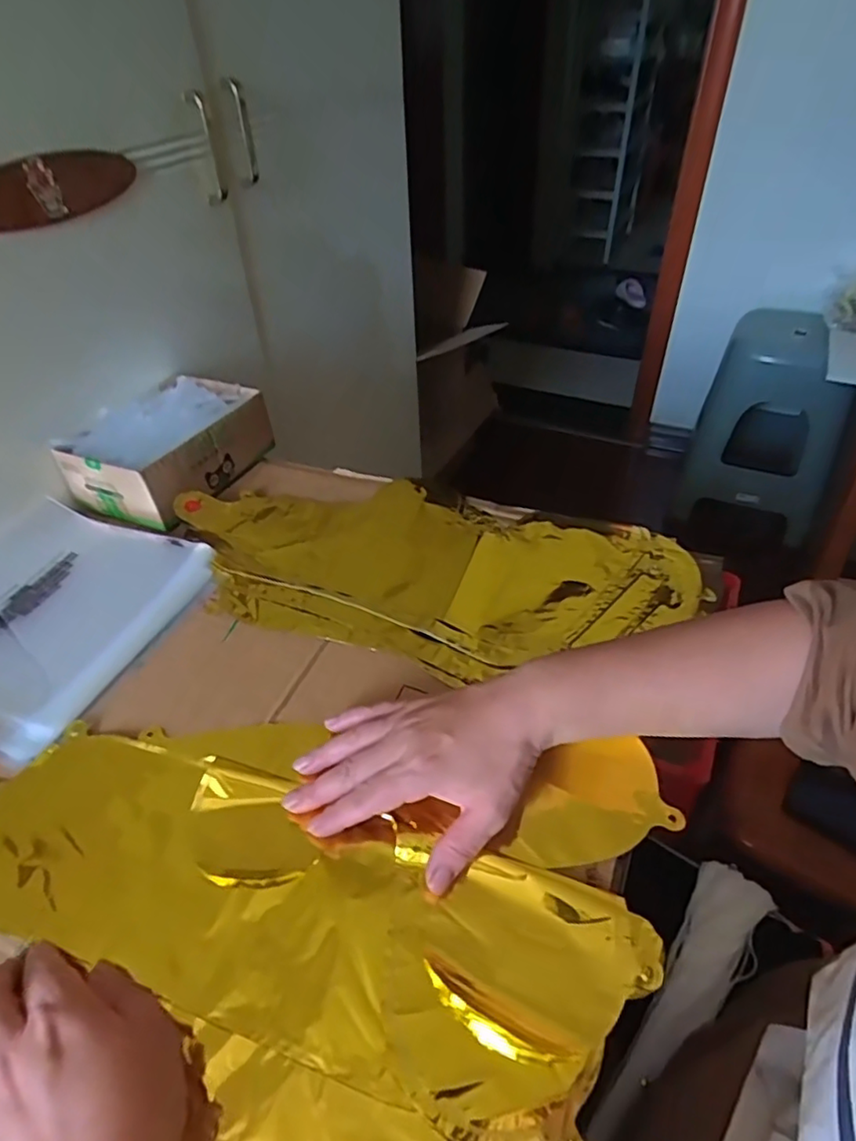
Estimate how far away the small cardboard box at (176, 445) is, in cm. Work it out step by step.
Edge pixels: (78, 504), (260, 393)
Actual size ≈ 22.5 cm
Size in the image = √((260 − 78)² + (504 − 393)²) = 213 px
Focal length ≈ 610 px
Depth = focal length × actual size / size in the image = 610 × 22.5 / 213 = 64.4 cm
